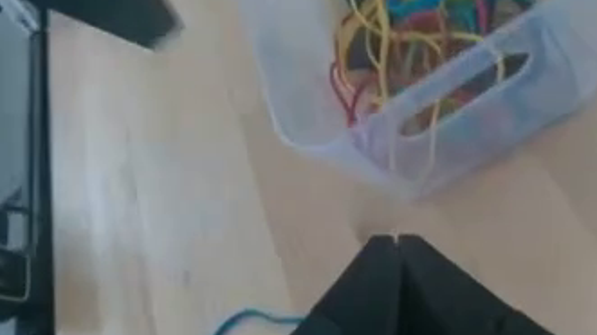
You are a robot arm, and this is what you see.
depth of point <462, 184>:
10.7 inches
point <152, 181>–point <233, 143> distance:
2.9 inches
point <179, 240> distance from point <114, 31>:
8.7 inches
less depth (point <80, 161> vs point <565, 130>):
point <565, 130>
